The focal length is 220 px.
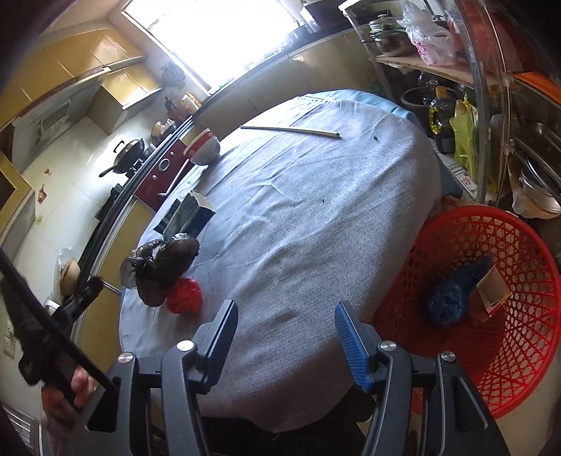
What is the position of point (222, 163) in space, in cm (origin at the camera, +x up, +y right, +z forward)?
(23.9, -17.7, 56.7)

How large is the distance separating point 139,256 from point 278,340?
0.225 meters

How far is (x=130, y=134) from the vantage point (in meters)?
1.363

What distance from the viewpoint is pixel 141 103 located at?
4.209ft

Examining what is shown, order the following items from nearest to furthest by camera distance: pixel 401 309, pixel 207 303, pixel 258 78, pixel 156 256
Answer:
1. pixel 401 309
2. pixel 156 256
3. pixel 207 303
4. pixel 258 78

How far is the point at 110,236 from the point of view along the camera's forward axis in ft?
2.119

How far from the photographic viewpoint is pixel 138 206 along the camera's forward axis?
0.800 m

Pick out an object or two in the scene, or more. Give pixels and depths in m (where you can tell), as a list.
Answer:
- black bag (165,263): 0.242 m
- red basket (519,368)
- cardboard box (491,289)
- blue bag (452,294): 0.207 m

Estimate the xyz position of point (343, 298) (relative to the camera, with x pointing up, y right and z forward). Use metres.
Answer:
(-0.043, 0.050, 0.174)

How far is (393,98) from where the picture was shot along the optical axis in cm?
76.1

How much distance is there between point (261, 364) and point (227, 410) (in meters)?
0.071

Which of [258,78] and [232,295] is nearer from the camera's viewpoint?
[232,295]

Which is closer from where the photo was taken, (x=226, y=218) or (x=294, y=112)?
(x=226, y=218)

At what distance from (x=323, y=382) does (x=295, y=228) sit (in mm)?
171

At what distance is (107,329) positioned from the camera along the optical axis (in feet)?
1.721

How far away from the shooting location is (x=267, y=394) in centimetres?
16.2

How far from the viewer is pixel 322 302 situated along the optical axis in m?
0.184

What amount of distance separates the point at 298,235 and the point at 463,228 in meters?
0.214
